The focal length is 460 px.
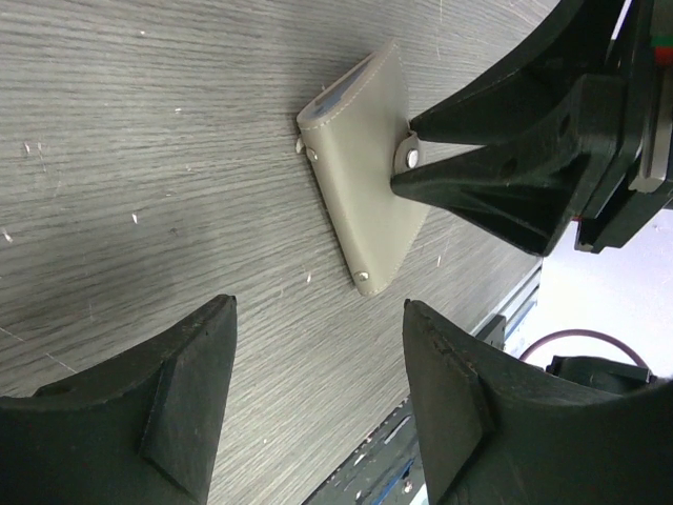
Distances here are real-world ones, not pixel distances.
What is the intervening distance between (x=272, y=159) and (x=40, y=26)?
8.9 centimetres

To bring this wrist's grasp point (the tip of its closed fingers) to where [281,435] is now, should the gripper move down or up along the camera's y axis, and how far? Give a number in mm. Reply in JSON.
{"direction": "down", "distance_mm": 70}

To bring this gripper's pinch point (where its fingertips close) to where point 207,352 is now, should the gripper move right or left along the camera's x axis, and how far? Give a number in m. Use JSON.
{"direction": "left", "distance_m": 0.026}

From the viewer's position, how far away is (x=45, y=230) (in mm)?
117

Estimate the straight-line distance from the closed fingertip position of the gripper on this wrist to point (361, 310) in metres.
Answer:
0.12

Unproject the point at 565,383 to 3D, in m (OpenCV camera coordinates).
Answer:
(0.040, 0.023, 0.080)

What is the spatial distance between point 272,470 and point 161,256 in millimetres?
130

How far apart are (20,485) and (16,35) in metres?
0.10

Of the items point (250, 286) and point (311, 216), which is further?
point (311, 216)

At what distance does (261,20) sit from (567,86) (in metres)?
0.12

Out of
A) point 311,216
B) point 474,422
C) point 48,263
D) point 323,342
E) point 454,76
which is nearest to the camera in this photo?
point 474,422

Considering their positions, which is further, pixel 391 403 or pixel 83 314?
pixel 391 403

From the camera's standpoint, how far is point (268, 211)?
186mm

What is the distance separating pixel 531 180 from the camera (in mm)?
158

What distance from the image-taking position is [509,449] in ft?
0.21

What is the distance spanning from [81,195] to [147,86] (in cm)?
3.8

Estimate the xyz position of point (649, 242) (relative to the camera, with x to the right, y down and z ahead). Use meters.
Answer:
(0.409, -0.013, 0.598)

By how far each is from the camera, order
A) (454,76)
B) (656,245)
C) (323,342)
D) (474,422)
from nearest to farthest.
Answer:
(474,422) < (323,342) < (454,76) < (656,245)

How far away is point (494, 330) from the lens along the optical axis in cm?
48.9

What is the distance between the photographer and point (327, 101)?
19.2 centimetres

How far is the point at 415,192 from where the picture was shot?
222 mm

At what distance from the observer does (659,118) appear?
0.13 meters

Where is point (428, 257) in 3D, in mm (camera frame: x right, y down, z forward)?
(66, 3, 329)

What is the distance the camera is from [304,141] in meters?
0.19

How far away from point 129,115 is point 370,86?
4.34 inches

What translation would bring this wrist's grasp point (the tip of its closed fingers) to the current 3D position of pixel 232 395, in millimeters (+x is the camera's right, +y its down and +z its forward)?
(-37, 40, 38)

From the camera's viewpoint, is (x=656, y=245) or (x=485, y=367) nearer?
(x=485, y=367)
